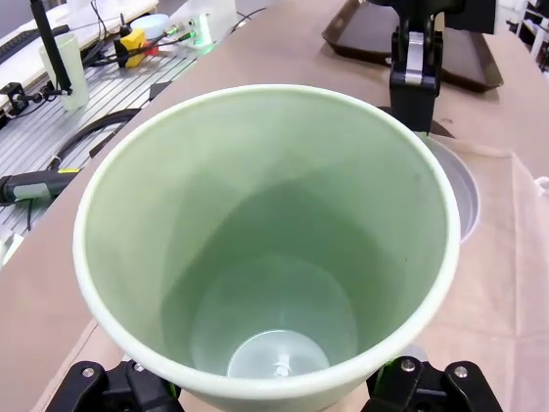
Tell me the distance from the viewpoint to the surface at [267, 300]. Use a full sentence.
The surface at [267, 300] is at a depth of 16.8 centimeters.
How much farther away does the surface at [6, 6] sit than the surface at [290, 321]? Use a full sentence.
How much farther the surface at [6, 6] is than the surface at [290, 321] from the camera: 170.7 centimeters.
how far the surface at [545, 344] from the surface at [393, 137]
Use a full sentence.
Measured in 3D, the distance from the surface at [545, 344] to the surface at [393, 137] is 22.2 centimeters.
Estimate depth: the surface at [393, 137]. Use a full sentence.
The camera is separated from the surface at [393, 137] by 9.8 centimeters.
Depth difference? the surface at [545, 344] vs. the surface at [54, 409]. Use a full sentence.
The distance from the camera to the surface at [545, 344] exceeds that to the surface at [54, 409] by 12.1 centimeters.
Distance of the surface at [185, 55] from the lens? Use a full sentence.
In camera coordinates, the surface at [185, 55] has a depth of 80.7 centimeters.
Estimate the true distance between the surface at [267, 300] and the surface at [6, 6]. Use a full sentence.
The distance separating the surface at [267, 300] and the surface at [6, 6] is roughly 315.1 centimeters.
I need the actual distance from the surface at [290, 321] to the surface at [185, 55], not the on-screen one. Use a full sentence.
A straight line from the surface at [290, 321] to the surface at [185, 55] would be 79.9 centimeters long.
